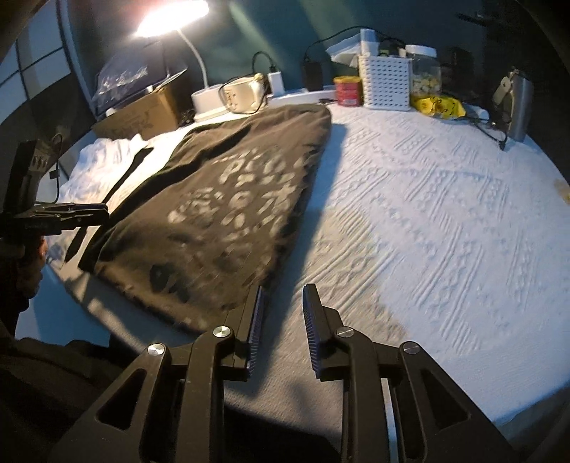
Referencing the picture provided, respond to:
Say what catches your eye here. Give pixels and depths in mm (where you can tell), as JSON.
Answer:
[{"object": "lit lamp", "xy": [171, 14]}, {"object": "white textured bedspread", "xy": [445, 213], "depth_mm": 174}]

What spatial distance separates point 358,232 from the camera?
0.183m

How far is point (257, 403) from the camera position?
112 mm

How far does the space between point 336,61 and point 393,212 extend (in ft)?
1.292

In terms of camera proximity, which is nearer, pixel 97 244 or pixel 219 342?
pixel 219 342

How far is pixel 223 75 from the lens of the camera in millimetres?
467

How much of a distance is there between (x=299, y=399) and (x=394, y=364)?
0.269 ft

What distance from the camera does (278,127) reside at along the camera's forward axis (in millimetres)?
297

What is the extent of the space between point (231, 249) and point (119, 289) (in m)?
0.128

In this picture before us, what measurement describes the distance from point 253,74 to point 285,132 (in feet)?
1.146

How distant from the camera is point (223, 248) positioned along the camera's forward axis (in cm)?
18.0

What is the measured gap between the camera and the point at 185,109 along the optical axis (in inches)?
20.56

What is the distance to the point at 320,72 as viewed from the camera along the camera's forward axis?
385mm

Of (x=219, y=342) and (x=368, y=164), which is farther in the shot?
(x=368, y=164)

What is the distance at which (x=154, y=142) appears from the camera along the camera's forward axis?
463 millimetres

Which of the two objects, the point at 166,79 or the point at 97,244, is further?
the point at 166,79

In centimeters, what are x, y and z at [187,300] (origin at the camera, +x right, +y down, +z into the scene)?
(-7.5, 5.3, 15.5)

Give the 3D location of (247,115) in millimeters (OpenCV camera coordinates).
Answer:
(-82, -273, 452)
